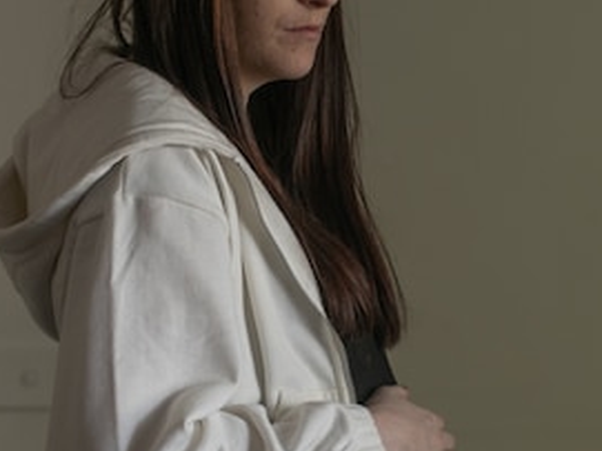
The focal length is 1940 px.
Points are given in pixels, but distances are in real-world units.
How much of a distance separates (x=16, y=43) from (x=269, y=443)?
4.26 ft

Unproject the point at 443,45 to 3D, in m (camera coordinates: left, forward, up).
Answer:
(-0.18, 2.43, 0.22)

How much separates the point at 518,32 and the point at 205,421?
4.31ft

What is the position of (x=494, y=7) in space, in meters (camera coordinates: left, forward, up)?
(-0.24, 2.43, 0.27)

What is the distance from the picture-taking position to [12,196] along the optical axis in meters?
1.53

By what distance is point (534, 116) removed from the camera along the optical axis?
2442mm

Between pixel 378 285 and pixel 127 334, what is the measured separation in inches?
11.9

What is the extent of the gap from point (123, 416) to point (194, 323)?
0.08 meters

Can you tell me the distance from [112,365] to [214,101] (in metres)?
0.24

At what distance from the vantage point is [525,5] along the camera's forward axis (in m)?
2.43

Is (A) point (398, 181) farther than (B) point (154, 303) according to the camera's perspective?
Yes

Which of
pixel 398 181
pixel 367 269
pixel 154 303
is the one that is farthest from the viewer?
pixel 398 181

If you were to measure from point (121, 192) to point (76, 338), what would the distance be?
98mm

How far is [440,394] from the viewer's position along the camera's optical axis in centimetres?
246

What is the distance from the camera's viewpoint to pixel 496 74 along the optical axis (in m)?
2.44

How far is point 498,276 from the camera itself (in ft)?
8.05

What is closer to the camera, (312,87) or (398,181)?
(312,87)

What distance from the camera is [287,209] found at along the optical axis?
1383 millimetres

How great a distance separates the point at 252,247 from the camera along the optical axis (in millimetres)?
1321

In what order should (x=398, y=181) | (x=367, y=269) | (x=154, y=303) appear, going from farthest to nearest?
(x=398, y=181)
(x=367, y=269)
(x=154, y=303)

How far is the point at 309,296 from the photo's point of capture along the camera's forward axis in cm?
133

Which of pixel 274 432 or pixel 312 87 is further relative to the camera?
pixel 312 87

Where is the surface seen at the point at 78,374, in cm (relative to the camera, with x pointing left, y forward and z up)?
(14, 123, -9)
